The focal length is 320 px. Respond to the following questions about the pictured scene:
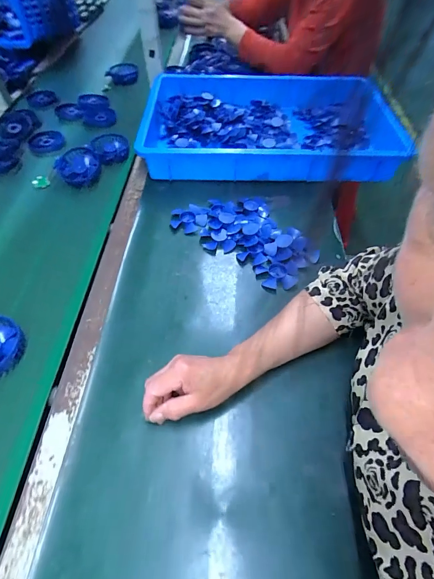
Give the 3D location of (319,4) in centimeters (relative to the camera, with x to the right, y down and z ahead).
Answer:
(25.8, -71.6, 79.3)

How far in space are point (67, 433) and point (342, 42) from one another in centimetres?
108.6

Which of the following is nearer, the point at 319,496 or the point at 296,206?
the point at 319,496

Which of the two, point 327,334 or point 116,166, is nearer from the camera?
point 327,334

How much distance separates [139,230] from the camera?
59.4cm

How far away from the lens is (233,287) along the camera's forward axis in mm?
526

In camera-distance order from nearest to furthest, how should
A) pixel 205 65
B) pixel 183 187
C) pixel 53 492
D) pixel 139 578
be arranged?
pixel 139 578, pixel 53 492, pixel 183 187, pixel 205 65

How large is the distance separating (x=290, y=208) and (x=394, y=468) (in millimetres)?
522

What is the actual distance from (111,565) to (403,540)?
0.898 feet

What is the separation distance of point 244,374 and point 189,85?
761 mm

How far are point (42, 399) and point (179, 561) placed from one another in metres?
0.328

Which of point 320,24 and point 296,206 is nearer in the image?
point 296,206

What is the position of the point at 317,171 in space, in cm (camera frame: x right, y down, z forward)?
(20.6, -24.2, 64.7)

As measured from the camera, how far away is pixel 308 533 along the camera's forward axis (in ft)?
1.098

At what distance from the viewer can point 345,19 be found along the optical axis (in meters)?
0.780

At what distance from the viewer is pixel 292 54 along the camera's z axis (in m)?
0.902

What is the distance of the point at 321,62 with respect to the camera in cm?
90.0

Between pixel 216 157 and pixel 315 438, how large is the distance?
1.705 ft

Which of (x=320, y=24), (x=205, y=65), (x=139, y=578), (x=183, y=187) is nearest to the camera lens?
(x=139, y=578)

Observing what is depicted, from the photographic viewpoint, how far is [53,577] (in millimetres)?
310

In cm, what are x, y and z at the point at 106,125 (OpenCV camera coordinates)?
(-30.3, -45.2, 86.8)

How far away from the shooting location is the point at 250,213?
615mm

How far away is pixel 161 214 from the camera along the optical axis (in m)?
0.624
